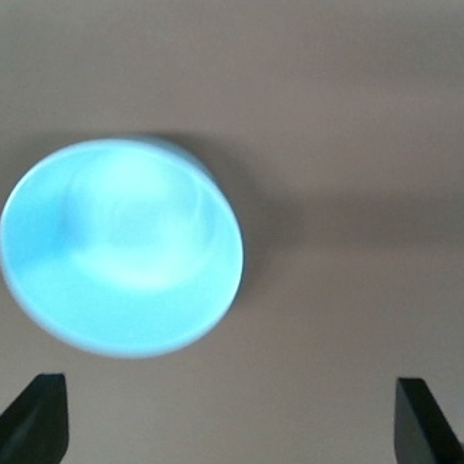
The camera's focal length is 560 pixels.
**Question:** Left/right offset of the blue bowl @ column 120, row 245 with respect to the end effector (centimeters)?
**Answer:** 7.6 to the left

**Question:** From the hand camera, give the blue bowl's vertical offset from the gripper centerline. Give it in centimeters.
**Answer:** 0.7 up

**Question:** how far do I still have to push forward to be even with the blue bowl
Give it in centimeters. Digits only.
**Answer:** 16.0

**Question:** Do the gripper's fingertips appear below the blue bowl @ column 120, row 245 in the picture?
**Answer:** yes

